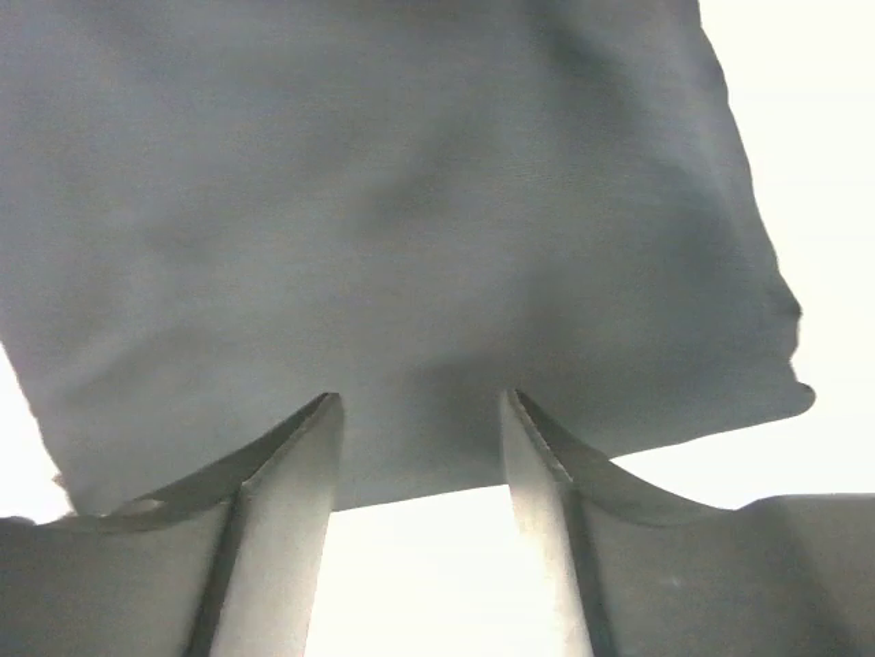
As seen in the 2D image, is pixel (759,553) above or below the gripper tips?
Pixel (759,553) appears below the gripper tips in the 2D image.
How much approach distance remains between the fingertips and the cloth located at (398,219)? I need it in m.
Roughly 0.087 m ahead of the tips.
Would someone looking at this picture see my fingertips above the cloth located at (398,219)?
No.
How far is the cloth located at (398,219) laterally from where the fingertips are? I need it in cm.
From here, 1.0 cm left.
